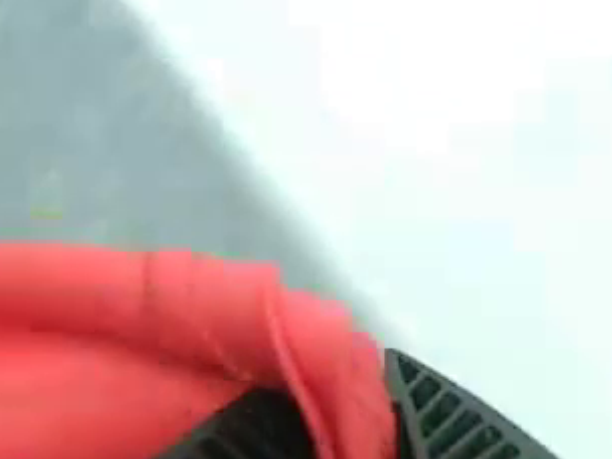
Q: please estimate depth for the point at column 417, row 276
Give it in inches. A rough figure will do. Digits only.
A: 20
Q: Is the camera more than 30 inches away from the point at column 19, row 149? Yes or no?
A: no
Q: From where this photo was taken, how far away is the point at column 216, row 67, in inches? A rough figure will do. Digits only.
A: 20
